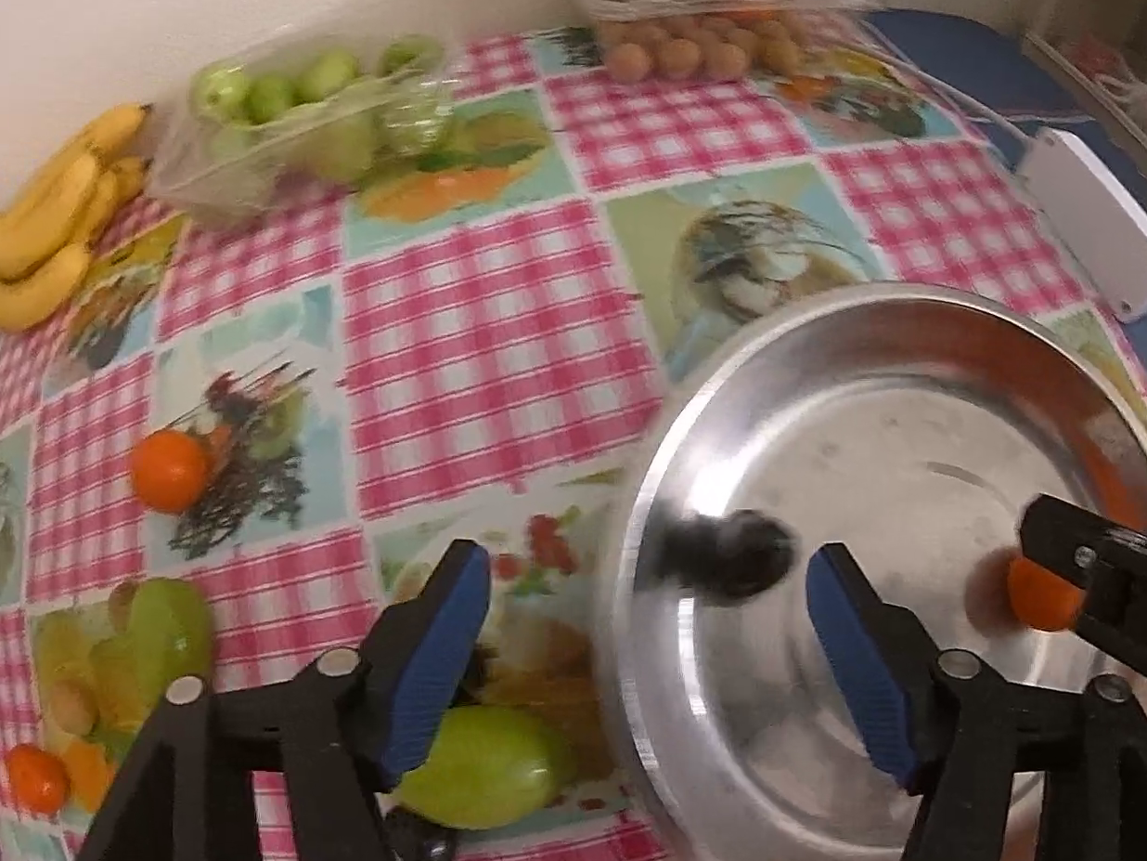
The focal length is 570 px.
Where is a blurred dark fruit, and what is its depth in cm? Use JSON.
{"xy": [731, 552], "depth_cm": 17.4}
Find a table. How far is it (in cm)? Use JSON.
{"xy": [485, 318], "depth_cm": 22.7}
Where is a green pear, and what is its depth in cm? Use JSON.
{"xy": [485, 765], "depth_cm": 12.6}
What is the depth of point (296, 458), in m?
0.199
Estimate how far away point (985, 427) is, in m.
0.204
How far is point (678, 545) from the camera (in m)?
0.176
